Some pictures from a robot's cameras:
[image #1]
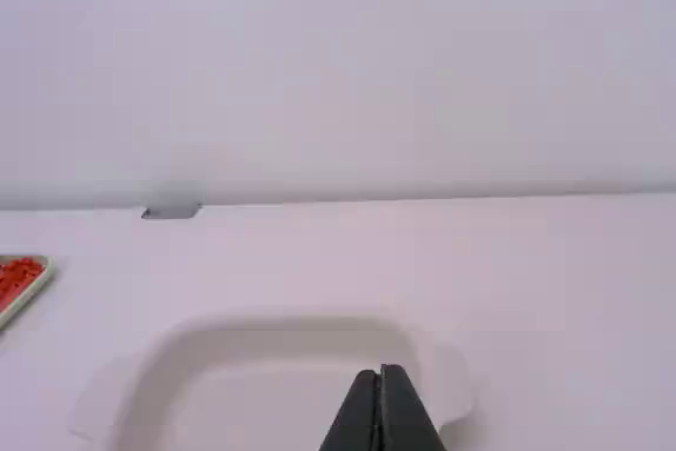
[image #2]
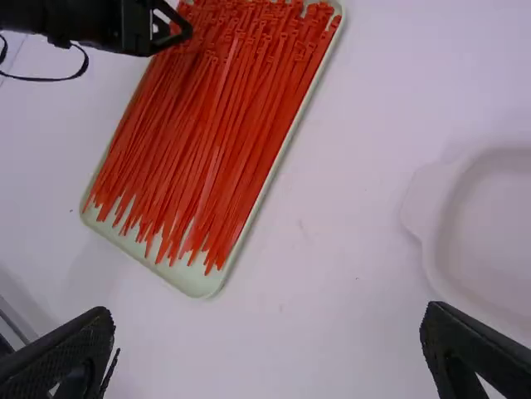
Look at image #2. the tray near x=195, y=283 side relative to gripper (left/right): left
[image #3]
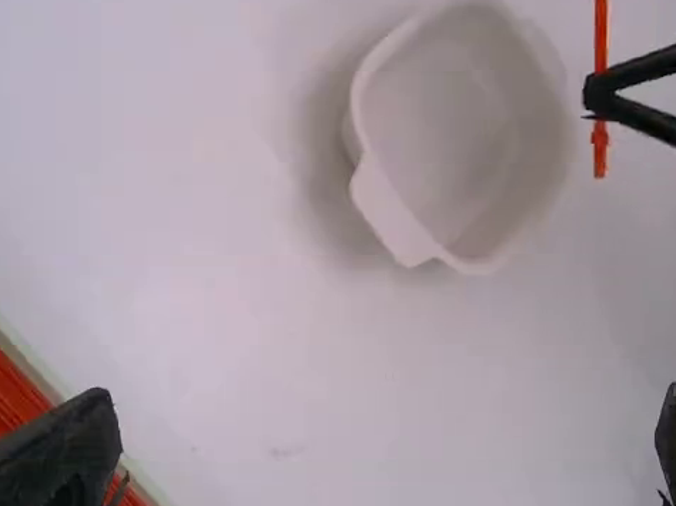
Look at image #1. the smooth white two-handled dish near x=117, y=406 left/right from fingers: 156 millimetres left
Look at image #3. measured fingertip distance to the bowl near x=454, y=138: 304 millimetres
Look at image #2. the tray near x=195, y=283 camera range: 362 millimetres
